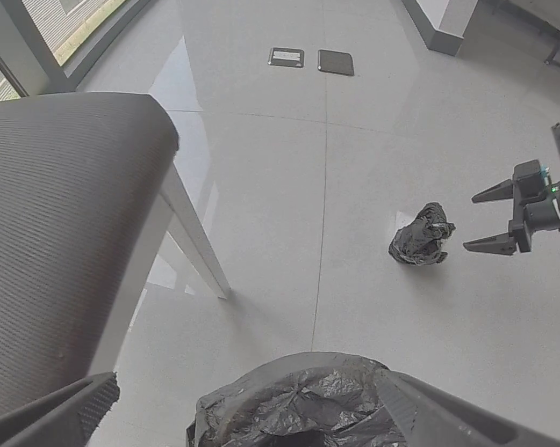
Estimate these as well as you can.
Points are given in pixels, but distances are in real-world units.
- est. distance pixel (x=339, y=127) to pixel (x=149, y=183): 71.2 cm
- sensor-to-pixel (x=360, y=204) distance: 64.9 cm
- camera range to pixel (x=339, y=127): 75.8 cm
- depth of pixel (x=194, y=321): 50.6 cm
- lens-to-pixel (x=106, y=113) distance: 14.1 cm
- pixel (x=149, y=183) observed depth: 13.3 cm
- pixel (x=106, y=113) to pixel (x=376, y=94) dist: 88.0 cm
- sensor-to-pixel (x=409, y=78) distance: 90.4 cm
